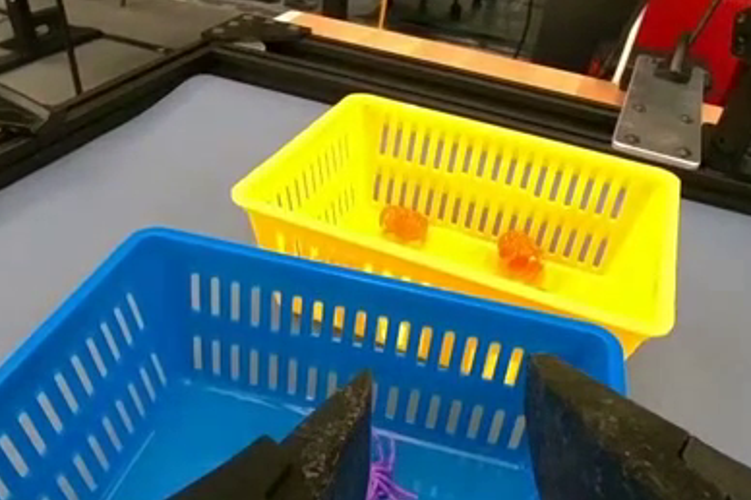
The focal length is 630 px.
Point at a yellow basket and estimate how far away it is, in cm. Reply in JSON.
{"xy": [331, 150], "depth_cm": 28.2}
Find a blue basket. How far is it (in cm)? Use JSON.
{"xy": [101, 384], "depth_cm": 18.2}
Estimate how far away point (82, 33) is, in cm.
270.6
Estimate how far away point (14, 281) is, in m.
0.26
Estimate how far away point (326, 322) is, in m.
0.20
